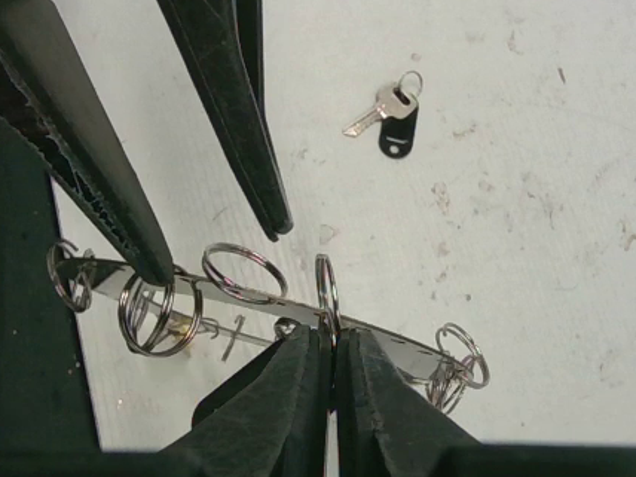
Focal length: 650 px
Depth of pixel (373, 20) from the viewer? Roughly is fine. Roughly 44 cm.
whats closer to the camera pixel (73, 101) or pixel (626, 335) Pixel (73, 101).
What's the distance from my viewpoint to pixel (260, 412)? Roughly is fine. Roughly 9 cm.
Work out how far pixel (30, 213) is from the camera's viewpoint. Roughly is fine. Roughly 36 cm.
